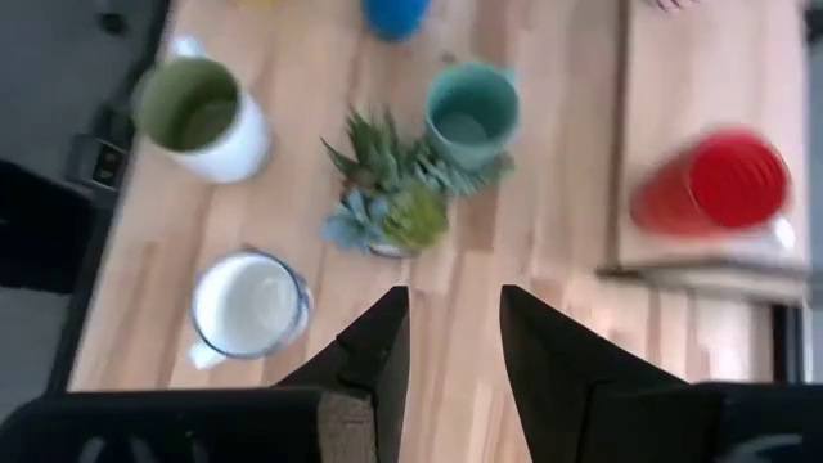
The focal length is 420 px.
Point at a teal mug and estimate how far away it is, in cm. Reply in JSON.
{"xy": [472, 100], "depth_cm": 43.7}
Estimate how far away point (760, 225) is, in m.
0.318
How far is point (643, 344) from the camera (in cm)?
44.7
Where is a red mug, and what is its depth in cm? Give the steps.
Pixel: (715, 193)
Edge pixels: (700, 142), (717, 234)
Size in the image = sqrt((717 - 700)**2 + (234 - 142)**2) = 94 px
Actual size ~ 7.4 cm
Distance from the camera = focal length * actual size / size in the image = 420 * 7.4 / 94 = 33.1 cm
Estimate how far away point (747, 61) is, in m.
0.459
